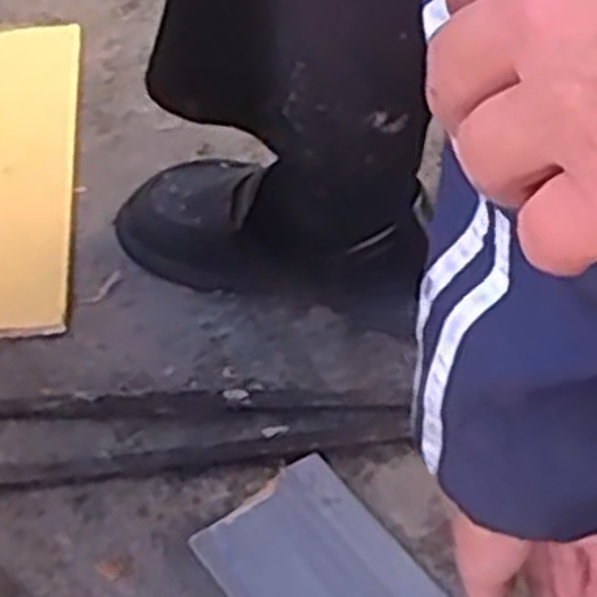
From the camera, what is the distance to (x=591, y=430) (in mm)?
360

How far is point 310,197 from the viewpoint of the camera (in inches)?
24.03

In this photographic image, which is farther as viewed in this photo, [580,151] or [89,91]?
[89,91]

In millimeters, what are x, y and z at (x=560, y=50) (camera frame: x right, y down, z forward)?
(46, -43, 176)

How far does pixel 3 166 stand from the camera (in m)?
0.796

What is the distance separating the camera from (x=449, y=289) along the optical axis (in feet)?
1.236

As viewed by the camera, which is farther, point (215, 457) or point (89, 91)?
point (89, 91)

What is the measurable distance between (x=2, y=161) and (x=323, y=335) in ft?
0.949

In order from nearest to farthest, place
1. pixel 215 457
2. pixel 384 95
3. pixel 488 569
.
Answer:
pixel 488 569, pixel 384 95, pixel 215 457

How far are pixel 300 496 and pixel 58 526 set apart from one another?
134 mm

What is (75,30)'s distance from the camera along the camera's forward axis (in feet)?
2.961

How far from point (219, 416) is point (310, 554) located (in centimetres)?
10.4

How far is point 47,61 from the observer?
87.7cm

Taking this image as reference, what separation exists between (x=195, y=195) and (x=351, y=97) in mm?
184

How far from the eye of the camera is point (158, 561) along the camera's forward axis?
1.930 ft

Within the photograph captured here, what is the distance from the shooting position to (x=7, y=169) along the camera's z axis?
2.605 feet

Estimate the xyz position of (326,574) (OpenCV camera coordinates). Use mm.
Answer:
(16, 148, 574)

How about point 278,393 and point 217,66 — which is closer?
point 217,66

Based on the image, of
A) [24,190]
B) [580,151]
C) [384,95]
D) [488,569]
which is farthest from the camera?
[24,190]

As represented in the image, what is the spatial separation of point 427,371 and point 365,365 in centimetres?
26.1

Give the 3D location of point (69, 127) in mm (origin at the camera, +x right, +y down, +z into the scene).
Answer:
(-175, -133, 833)

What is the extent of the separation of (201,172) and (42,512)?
0.238m

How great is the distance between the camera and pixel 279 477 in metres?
0.608
